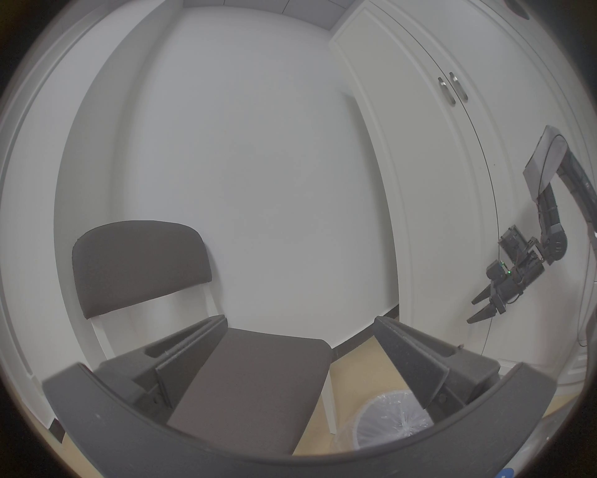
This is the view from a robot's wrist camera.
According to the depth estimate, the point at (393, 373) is 0.53 metres from the camera.
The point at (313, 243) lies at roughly 0.69 metres from the camera.
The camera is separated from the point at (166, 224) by 0.39 metres.
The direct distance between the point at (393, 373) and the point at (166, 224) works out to 1.05 metres.
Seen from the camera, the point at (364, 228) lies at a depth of 0.82 metres.
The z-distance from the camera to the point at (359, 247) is 0.80 metres.
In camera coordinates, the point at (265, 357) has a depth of 0.30 metres.
